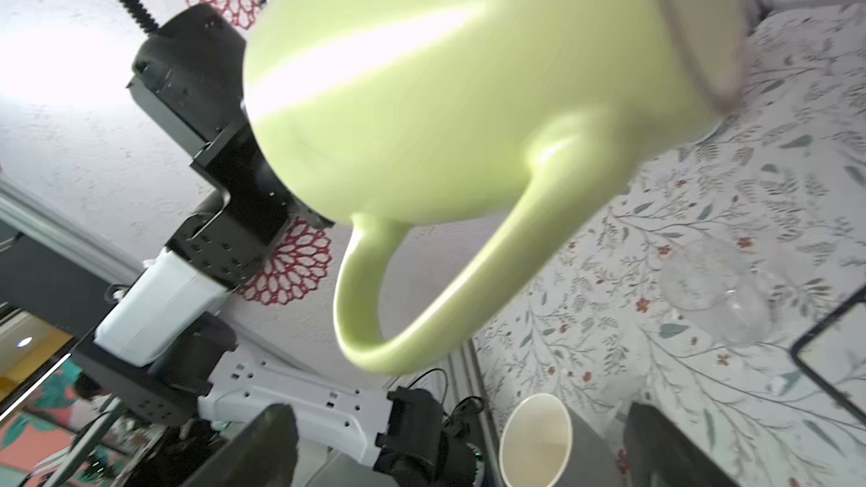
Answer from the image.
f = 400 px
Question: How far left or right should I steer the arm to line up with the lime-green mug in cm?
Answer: 0.5 centimeters to the right

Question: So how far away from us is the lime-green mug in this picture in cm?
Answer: 6.2 centimeters

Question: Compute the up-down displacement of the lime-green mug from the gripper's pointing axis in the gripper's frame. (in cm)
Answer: 8.3 centimeters up

